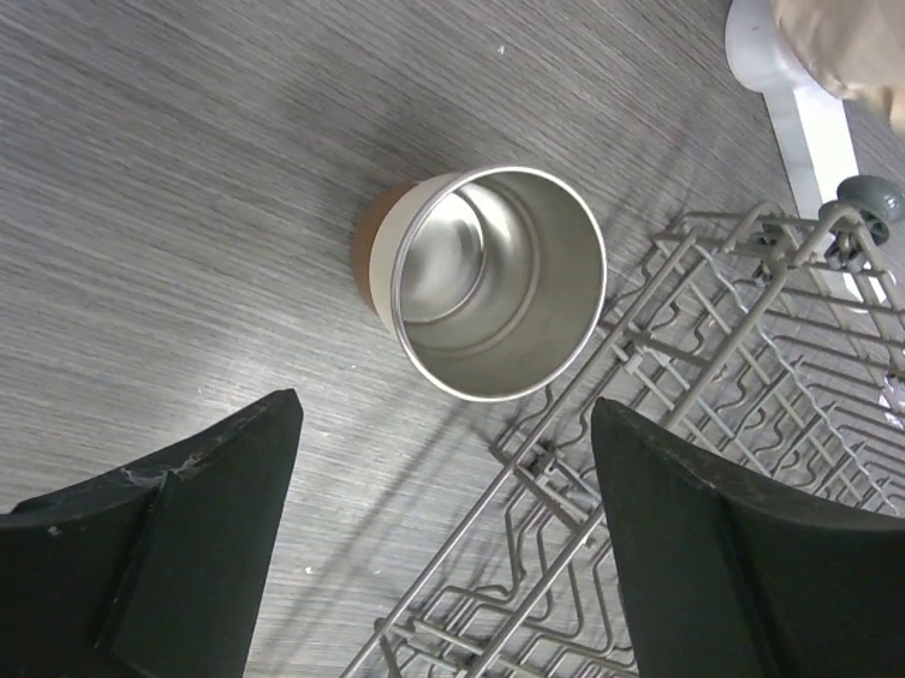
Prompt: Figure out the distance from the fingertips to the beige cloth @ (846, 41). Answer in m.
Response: 0.211 m

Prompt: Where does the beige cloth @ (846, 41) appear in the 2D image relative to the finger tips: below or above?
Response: above

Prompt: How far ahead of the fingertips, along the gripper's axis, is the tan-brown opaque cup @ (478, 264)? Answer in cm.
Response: 11.2 cm

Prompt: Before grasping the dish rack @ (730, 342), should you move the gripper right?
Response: yes

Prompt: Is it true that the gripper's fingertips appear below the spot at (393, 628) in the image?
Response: no

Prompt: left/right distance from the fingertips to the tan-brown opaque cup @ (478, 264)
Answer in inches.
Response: right 0.5 in

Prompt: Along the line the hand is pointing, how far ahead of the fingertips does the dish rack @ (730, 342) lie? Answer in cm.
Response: 5.3 cm

